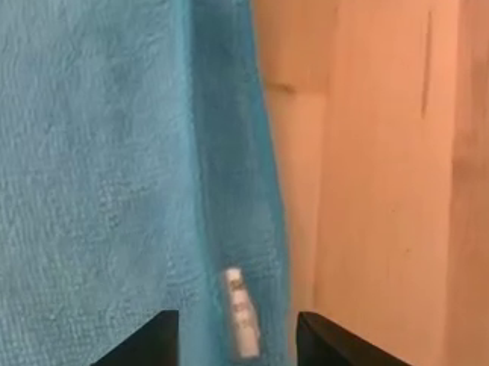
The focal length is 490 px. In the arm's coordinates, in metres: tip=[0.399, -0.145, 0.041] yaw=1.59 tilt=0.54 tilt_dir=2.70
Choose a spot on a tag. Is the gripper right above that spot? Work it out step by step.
Tag: at (236, 316)
Where the gripper would land: (207, 328)
Error right in the image: about 0.008 m
Error up in the image: about 0.003 m
Image right, in the arm's axes = (cos(yaw), sin(yaw)) = (cos(1.59), sin(1.59)) = (-0.019, 1.000)
Image up, in the arm's axes = (-sin(yaw), cos(yaw)) = (-1.000, -0.019)
Move = error right * image right + error up * image up = 0.008 * (-0.019, 1.000) + 0.003 * (-1.000, -0.019) = (-0.003, 0.008) m
New position = tip + move = (0.399, -0.145) + (-0.003, 0.008) = (0.396, -0.137) m
Distance to move = sqrt((-0.003)^2 + 0.008^2) = 0.009 m
Lined up (within 0.02 m)? 0.009 < 0.02, so yes
